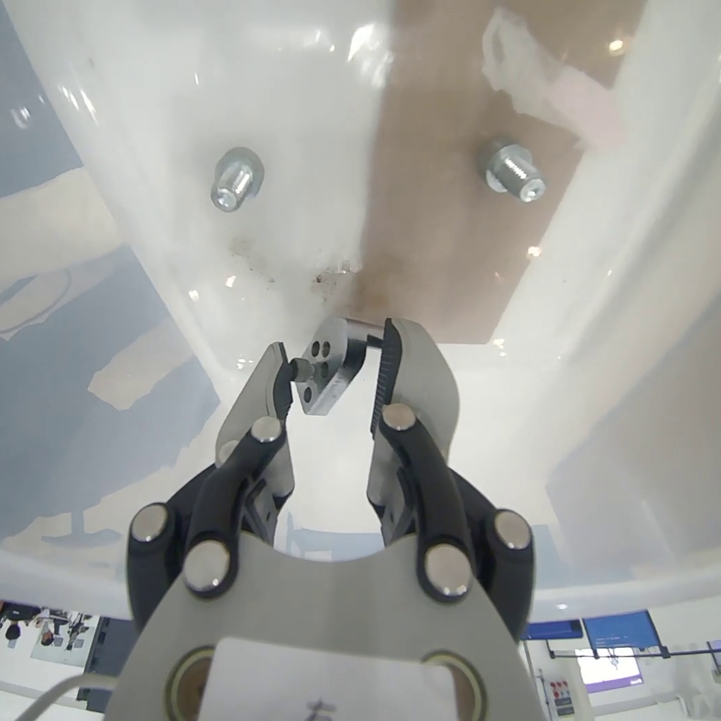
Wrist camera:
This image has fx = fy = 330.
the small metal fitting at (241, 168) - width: 0.02 m.
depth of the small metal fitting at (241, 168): 0.09 m.
